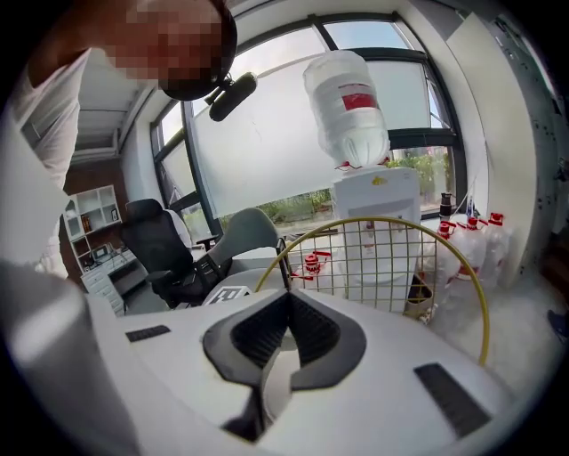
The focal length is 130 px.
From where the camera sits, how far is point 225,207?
1.453 meters

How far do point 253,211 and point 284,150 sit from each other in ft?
2.085

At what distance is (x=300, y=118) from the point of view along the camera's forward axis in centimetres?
93.9

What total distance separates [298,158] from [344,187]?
0.821m

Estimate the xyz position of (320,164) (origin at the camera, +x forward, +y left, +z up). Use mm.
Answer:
(1038, -268, 503)

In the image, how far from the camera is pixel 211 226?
4.853 ft

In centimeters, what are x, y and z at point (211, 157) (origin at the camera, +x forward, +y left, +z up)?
(129.2, 85.5, 76.1)

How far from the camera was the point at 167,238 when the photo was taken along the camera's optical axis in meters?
0.912

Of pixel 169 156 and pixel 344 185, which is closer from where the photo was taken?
pixel 344 185

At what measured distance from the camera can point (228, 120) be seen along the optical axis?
1.097m

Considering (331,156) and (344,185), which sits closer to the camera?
(344,185)

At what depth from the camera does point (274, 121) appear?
3.287ft

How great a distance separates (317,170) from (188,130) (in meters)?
1.561

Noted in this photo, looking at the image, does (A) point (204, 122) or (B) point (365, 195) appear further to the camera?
(A) point (204, 122)

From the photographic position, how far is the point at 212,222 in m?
1.479

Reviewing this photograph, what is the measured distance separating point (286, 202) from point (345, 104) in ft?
3.226

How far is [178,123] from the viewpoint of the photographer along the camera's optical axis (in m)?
1.241
